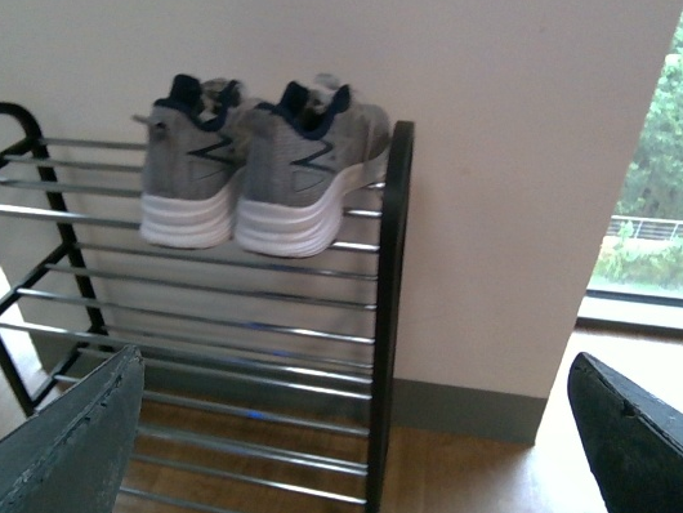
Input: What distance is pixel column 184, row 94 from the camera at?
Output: Approx. 0.397 m
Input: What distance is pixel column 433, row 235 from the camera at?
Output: Approx. 0.587 m
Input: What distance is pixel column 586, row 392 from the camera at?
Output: Approx. 0.096 m
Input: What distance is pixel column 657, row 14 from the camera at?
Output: Approx. 0.444 m
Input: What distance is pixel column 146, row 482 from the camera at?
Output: Approx. 0.789 m
